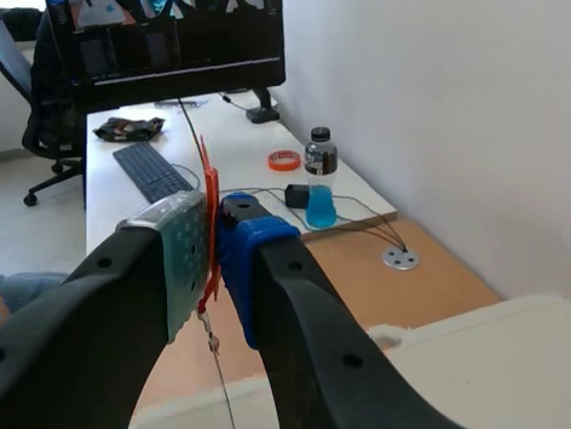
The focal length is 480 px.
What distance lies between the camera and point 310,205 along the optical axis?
1.06m

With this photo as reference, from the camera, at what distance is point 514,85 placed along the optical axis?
74.5 centimetres

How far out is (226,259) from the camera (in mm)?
120

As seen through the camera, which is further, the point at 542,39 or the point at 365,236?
the point at 365,236

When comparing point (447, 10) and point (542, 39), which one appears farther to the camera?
point (447, 10)

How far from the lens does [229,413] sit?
0.44 meters

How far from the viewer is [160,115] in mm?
1676

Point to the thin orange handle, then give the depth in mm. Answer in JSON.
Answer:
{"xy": [209, 210], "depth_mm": 127}

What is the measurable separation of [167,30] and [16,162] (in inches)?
93.07

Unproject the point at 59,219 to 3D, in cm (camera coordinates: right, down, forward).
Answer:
(-119.9, 2.9, 244.9)

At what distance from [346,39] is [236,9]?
1.020ft

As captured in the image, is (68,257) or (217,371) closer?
(217,371)

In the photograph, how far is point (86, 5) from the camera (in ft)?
3.76

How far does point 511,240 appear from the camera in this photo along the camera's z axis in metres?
0.83

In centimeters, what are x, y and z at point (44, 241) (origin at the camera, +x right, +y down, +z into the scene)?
(-120.3, 13.6, 229.4)

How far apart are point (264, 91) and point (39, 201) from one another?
66.71 inches

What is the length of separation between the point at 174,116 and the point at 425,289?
3.639ft

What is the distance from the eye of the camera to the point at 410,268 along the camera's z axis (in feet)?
3.12
